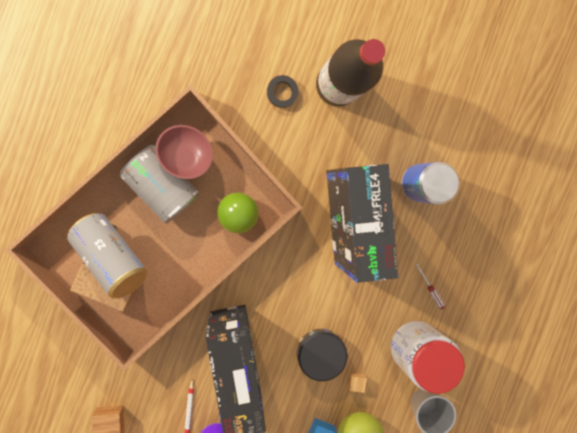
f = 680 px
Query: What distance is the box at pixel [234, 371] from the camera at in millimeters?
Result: 974
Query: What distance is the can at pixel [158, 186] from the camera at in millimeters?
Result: 1064
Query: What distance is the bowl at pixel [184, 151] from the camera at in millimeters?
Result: 1097
